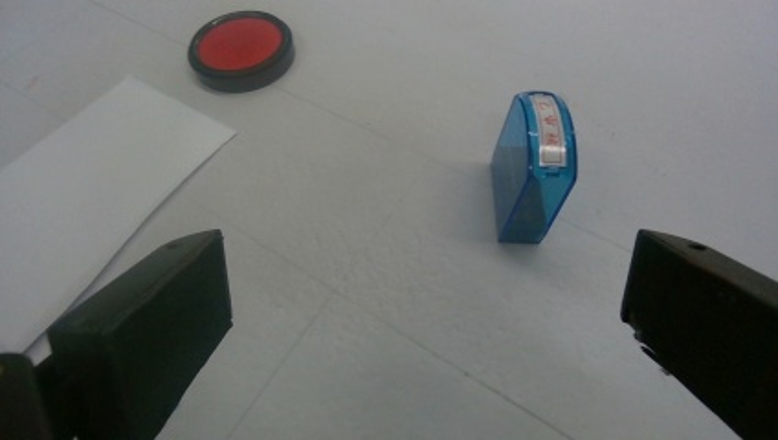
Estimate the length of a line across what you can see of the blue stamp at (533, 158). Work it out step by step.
Physical size ≈ 6.9 cm
Edge pixels: (533, 92), (533, 242)
Size in the image = 242 − 92 = 150 px
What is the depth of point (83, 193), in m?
0.223
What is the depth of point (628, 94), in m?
0.245
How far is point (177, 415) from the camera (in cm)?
16.5
